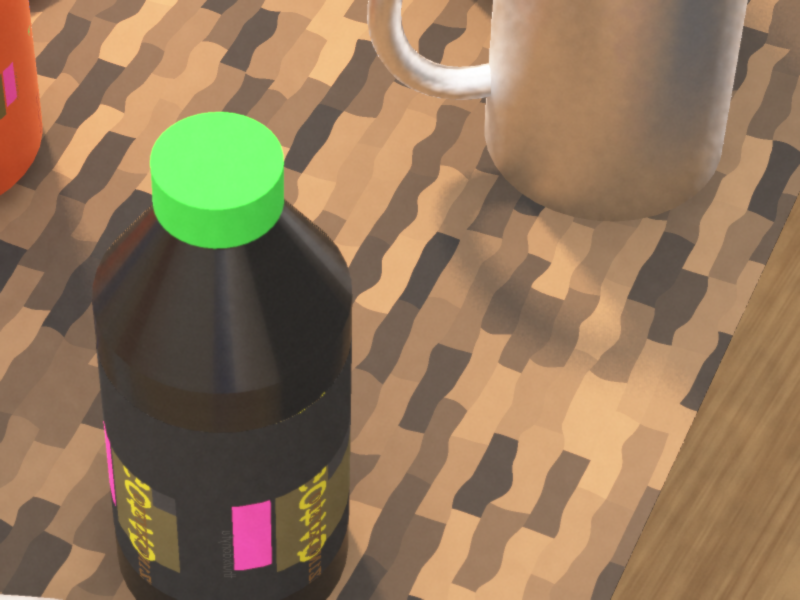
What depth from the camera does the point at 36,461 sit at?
72.6cm

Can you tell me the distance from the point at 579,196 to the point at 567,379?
6.2 cm

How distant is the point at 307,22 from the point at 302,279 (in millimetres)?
242

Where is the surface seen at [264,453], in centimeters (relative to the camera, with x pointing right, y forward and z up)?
(-3.2, 63.1, -3.7)

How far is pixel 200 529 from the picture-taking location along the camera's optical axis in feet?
2.14

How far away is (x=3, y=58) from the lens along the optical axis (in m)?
0.75

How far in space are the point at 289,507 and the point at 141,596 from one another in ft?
0.21

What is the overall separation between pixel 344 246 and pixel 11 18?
11.8 cm

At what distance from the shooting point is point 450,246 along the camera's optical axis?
780mm

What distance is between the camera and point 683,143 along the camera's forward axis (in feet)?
2.53

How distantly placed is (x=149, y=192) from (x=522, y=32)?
125 millimetres

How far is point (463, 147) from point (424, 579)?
0.520 feet

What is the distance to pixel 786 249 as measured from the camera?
1.74 meters

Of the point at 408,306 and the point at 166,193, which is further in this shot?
the point at 408,306

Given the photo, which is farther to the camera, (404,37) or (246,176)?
(404,37)

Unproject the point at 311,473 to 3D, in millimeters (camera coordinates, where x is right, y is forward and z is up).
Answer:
(-22, 649, -42)

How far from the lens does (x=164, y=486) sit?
25.34 inches

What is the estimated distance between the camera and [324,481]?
0.66 metres

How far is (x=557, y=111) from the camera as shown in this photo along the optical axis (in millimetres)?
759

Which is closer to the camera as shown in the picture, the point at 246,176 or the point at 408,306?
the point at 246,176

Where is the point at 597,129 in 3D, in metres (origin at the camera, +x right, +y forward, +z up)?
(0.057, 0.759, 0.049)
